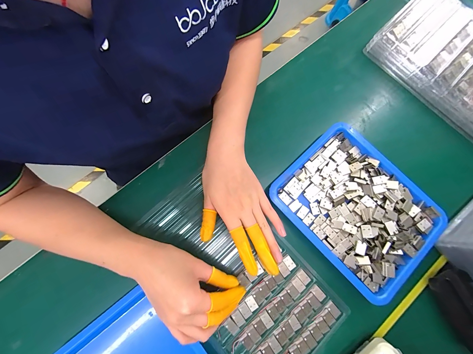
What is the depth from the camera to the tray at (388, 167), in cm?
31.9
